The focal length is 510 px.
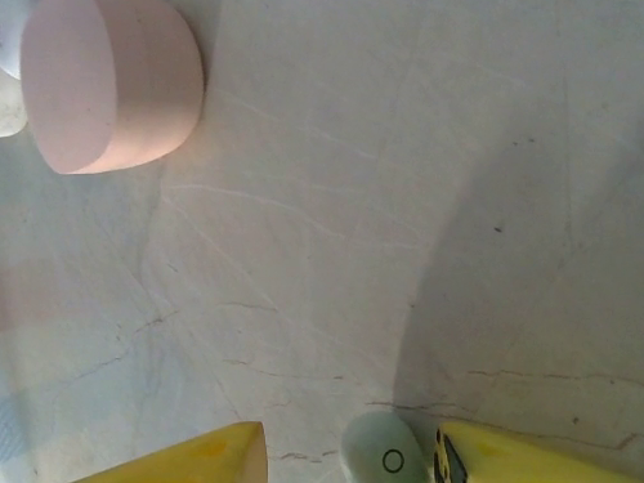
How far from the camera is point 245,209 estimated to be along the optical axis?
0.12m

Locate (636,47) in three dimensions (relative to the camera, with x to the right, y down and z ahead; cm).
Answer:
(3.9, -2.4, 6.1)

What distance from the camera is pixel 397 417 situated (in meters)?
0.10

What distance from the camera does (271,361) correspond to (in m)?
0.13

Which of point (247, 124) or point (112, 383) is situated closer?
point (247, 124)

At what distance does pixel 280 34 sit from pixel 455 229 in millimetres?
55

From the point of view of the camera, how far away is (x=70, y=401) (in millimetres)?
259

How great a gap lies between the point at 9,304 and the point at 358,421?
283mm

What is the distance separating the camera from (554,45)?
6.8cm

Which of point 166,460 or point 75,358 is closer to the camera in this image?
point 166,460

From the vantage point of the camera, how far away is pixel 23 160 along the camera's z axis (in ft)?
0.76

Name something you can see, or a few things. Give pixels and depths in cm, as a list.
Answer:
- pale pink rounded case [110, 76]: 10.7 cm
- small mint-green wireless earbud [387, 469]: 9.0 cm

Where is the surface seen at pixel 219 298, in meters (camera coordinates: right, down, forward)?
(-0.028, 0.016, 0.140)

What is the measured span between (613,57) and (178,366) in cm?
14.7

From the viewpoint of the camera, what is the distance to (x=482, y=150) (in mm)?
78

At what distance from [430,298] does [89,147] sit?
0.09m

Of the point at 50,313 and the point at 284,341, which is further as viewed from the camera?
the point at 50,313

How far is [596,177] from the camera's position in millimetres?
67
